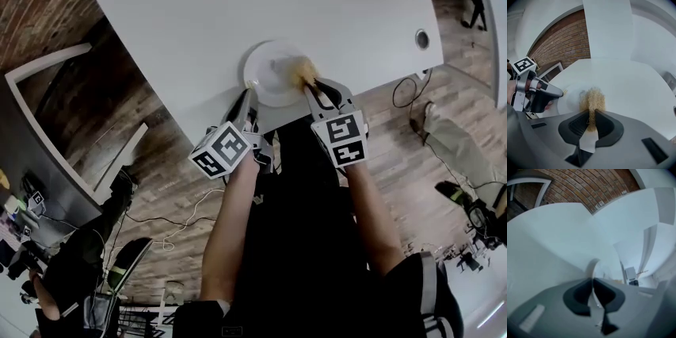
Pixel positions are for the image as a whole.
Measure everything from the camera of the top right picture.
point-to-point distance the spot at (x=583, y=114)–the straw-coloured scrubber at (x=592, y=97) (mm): 40
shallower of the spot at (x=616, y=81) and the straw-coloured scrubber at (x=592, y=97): straw-coloured scrubber at (x=592, y=97)
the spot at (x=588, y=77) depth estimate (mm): 247
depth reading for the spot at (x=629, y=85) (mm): 178
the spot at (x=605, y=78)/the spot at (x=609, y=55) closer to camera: spot at (x=605, y=78)
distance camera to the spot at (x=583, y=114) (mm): 81
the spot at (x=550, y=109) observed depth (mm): 139
